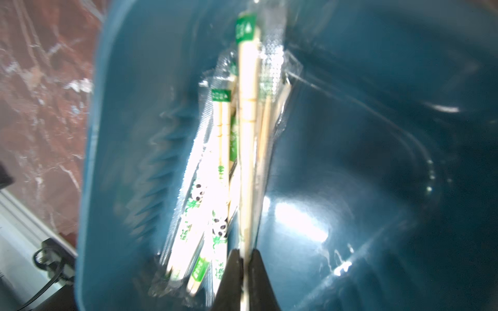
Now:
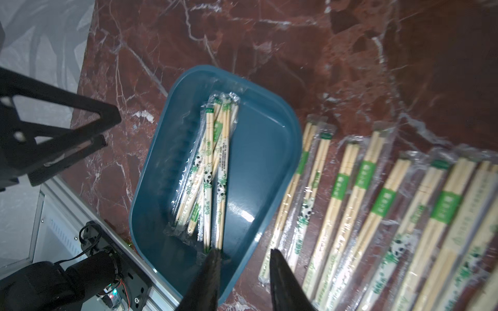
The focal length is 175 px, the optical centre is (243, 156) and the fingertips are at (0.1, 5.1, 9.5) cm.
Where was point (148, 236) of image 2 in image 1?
[121, 308]
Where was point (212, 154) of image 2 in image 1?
[229, 187]
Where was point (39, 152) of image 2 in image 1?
out of view
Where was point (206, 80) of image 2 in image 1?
[208, 14]
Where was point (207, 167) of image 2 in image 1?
[219, 212]
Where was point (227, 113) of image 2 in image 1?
[266, 105]
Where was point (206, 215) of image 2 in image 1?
[217, 280]
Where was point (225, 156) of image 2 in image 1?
[256, 195]
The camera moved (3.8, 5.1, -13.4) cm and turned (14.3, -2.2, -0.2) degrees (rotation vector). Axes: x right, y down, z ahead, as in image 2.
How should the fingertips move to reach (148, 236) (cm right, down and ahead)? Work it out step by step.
Match in image 1: (121, 308)
Lens distortion: small
Corrected for the turn = (121, 308) rotated by (-14.3, 2.2, 0.2) degrees = (94, 400)
Shift in y = 400 - 236 = 164 px
Pixels from centre = 400 - 156 = 244 px
Depth = (focal length * move down - pixels from centre * move ahead) / shift = (175 * 5.1 - 244 * (-13.4)) / 164 = (892.5 - (-3269.6)) / 164 = 4162.1 / 164 = 25.4 cm
Right of the camera ~ -13.8 cm
Down from the camera ~ 10.9 cm
From the fingertips = (right, down, depth) - fingertips = (-13.8, 10.9, 25.4) - (0.1, 5.1, 9.5) = (-13.9, 5.8, 15.9) cm
Would the fingertips close on that exact spot? no
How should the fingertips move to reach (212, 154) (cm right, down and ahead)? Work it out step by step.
Match in image 1: (229, 187)
Lens distortion: small
Corrected for the turn = (229, 187) rotated by (-14.3, 2.2, 0.2) degrees = (235, 235)
Shift in y = 235 - 154 = 81 px
Pixels from centre = 235 - 156 = 79 px
Depth = (focal length * move down - pixels from centre * move ahead) / shift = (175 * 5.1 - 79 * (-13.4)) / 81 = (892.5 - (-1058.6)) / 81 = 1951.1 / 81 = 24.1 cm
Right of the camera = (x - centre x) * depth / focal length = (212 - 243) * 24.1 / 175 = -4.3 cm
Down from the camera = (y - centre y) * depth / focal length = (154 - 156) * 24.1 / 175 = -0.3 cm
From the fingertips = (right, down, depth) - fingertips = (-4.3, -0.3, 24.1) - (0.1, 5.1, 9.5) = (-4.4, -5.4, 14.6) cm
Would the fingertips close on that exact spot? no
